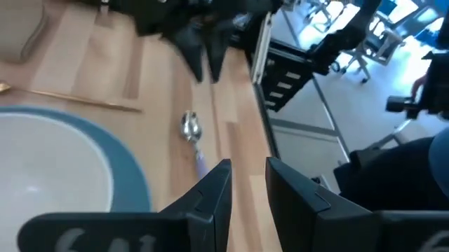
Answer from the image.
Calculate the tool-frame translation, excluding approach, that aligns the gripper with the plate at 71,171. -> left: 6.0 inches and down: 2.0 inches
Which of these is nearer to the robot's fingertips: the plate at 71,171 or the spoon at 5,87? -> the plate
